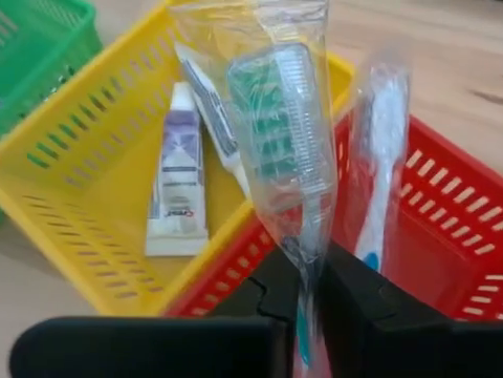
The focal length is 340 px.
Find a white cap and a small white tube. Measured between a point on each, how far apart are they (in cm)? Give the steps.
White cap: pixel (183, 99), depth: about 19.5 cm
Small white tube: pixel (176, 214), depth: about 19.0 cm
Difference across the image: about 6.6 cm
Depth difference = 19.5 - 19.0 = 0.5 cm
Straight-line distance = sqrt(difference across the image^2 + depth difference^2) = sqrt(6.6^2 + 0.5^2) = 6.6 cm
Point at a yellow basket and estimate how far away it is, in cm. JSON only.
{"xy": [65, 173], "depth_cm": 18.5}
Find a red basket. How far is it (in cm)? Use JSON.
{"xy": [490, 258], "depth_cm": 17.1}
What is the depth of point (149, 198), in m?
0.203
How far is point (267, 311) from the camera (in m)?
0.061
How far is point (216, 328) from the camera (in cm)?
3.4
